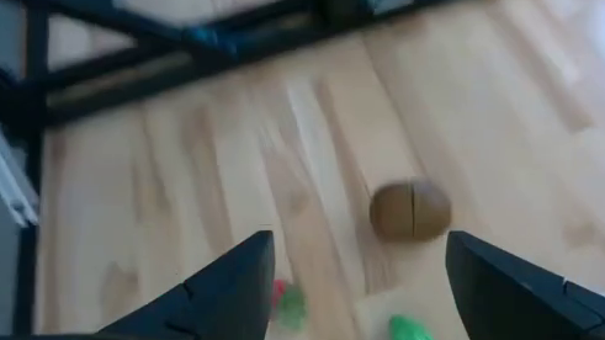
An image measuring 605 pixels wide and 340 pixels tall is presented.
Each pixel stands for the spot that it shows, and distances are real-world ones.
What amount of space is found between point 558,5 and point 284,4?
306mm

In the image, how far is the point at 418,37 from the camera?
0.434m

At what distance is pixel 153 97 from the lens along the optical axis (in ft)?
1.528

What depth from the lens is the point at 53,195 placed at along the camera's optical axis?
43.0 cm

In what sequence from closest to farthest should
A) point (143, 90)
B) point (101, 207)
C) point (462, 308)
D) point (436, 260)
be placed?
1. point (462, 308)
2. point (436, 260)
3. point (101, 207)
4. point (143, 90)

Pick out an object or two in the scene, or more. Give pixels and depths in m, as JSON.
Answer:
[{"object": "strawberry", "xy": [284, 298], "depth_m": 0.322}, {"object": "brown kiwi", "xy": [409, 210], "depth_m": 0.303}]

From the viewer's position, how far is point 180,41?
16.37 inches

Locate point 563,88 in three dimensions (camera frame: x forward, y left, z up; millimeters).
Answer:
(373, -255, 80)

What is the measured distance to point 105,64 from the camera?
479mm

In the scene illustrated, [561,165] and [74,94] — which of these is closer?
[561,165]

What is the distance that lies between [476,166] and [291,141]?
17.7 cm

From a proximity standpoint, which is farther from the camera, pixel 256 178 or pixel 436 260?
pixel 256 178

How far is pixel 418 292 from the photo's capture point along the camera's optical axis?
31.1 cm

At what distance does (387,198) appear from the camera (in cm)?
30.9

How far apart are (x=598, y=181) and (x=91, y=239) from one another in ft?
1.526

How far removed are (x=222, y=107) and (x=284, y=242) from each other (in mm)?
169

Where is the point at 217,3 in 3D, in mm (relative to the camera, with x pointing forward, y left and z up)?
(508, 103, 205)

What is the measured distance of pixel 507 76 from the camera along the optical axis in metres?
0.390
